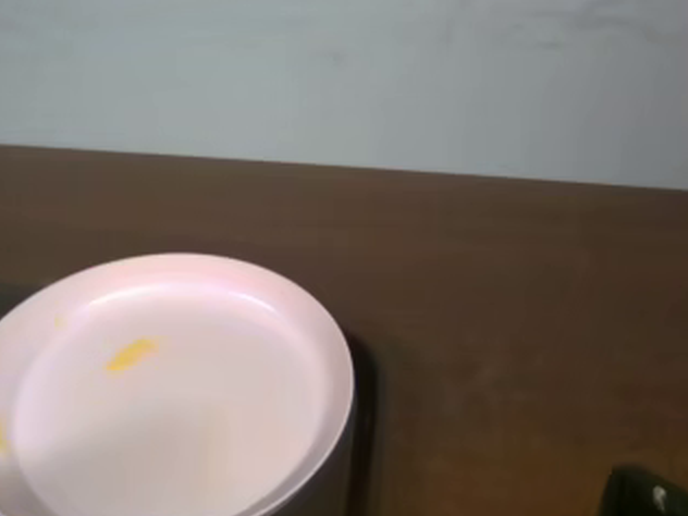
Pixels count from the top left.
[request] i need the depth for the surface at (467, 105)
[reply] 60.4 centimetres
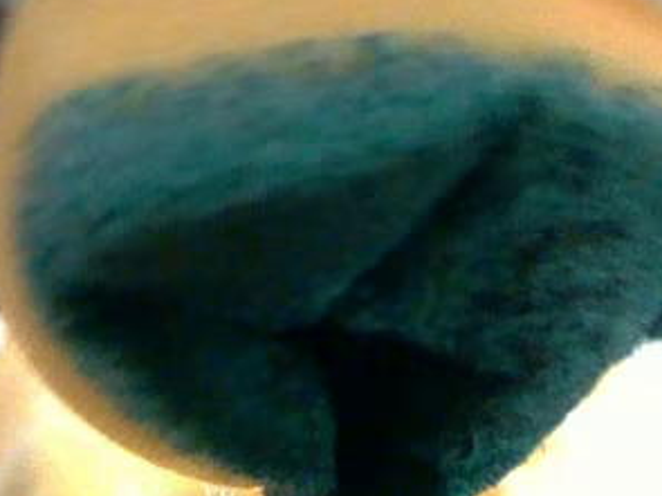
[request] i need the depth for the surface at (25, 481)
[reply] 10.0 centimetres
